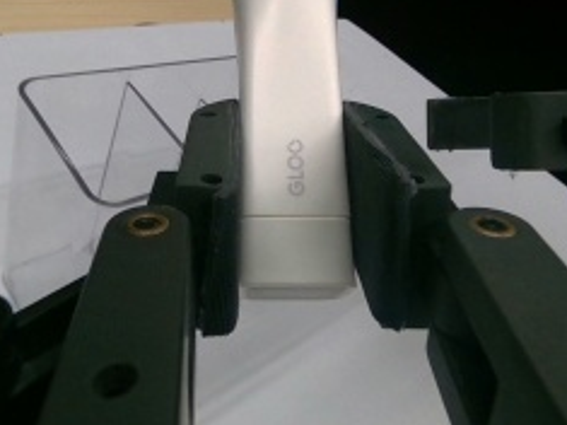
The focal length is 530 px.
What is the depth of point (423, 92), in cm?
54.2
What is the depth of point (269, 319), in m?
0.258
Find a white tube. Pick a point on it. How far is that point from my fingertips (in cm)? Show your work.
Where the fingertips would meet: pixel (300, 152), depth ≈ 11.2 cm
White tube: pixel (290, 95), depth ≈ 9.0 cm
Forward = object depth - fingertip depth = 9.0 - 11.2 = -2.2 cm
Right of the fingertips ≈ -0.3 cm
Down from the fingertips ≈ -1.0 cm
Straight-line distance = √(forward² + right² + down²) = √((-2.2)² + (-0.3)² + (-1.0)²) = 2.4 cm
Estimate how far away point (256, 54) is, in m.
0.093
